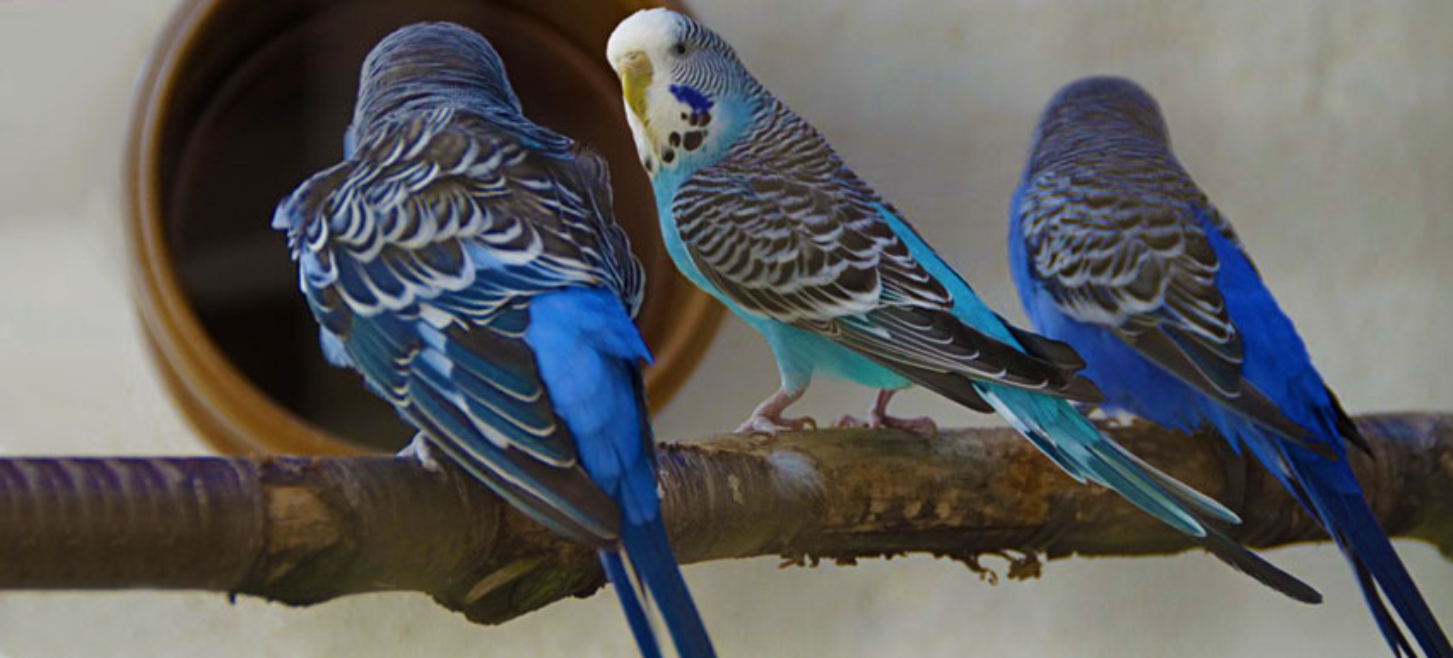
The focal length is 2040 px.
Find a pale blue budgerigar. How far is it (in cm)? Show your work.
Location: (853, 272)
Opposite edges: (607, 57), (1310, 600)
Size in the image = sqrt((1310 - 607)^2 + (600 - 57)^2) = 888 px
Physical size ≈ 17.5 cm
Depth = focal length * physical size / size in the image = 2040 * 17.5 / 888 = 40.2 cm
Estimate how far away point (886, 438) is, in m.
0.41
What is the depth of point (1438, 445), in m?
0.45
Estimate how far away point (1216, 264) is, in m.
0.43
